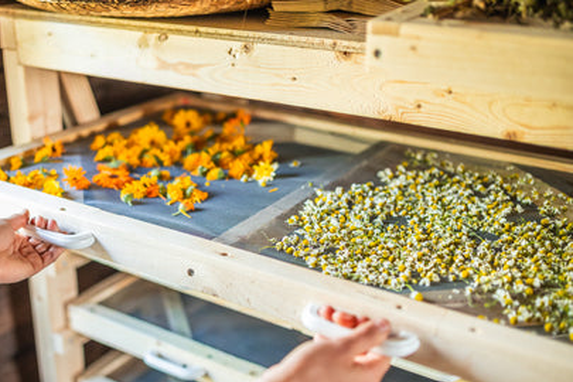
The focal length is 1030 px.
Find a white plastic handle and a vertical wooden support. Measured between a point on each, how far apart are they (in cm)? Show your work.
White plastic handle: pixel (338, 331), depth ≈ 118.2 cm
Vertical wooden support: pixel (58, 276), depth ≈ 172.1 cm
Difference in the image plane ≈ 39.5 cm
Depth difference = 172.1 - 118.2 = 53.9 cm
Total distance = √(difference in the image plane² + depth difference²) = √(39.5² + 53.9²) = 66.8 cm
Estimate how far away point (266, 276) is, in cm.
125.4
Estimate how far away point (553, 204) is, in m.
1.428
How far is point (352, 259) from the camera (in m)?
1.291
